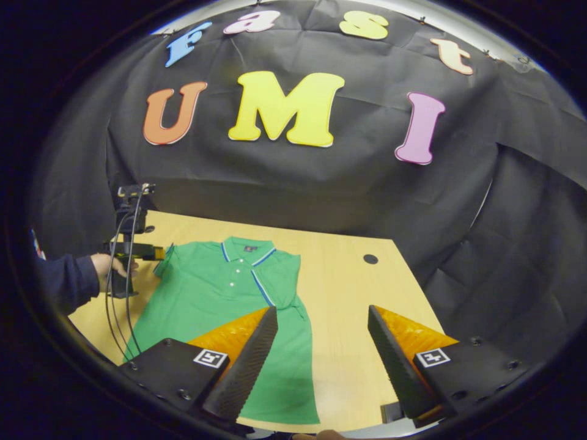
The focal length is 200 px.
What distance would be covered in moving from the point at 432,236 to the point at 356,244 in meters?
0.367

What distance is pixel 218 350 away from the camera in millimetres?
77

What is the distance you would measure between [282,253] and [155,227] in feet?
1.823

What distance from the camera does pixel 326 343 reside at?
1.059ft

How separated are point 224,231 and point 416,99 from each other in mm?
867

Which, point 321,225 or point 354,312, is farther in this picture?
point 321,225

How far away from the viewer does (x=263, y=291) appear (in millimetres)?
457

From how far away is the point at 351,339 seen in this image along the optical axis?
0.331 meters

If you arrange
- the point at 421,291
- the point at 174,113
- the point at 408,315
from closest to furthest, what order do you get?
the point at 408,315 < the point at 421,291 < the point at 174,113

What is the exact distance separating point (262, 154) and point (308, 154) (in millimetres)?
151

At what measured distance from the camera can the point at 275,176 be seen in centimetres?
64.6

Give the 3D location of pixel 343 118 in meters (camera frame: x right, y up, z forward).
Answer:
(0.146, 0.362, 0.522)

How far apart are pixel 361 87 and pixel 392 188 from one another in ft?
1.369

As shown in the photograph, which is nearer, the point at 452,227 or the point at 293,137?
the point at 293,137

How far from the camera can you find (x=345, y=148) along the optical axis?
571 mm

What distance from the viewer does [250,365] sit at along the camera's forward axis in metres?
0.074

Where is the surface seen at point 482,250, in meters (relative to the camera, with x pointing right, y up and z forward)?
(0.787, -0.144, 0.523)

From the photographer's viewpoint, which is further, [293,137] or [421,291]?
[293,137]

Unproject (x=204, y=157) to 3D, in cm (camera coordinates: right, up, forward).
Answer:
(-32.8, 25.5, 62.5)

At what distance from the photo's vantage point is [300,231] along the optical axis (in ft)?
2.454

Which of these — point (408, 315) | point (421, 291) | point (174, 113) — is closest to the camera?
point (408, 315)

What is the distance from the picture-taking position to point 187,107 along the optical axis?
1.722 feet

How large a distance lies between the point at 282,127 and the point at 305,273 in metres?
0.511
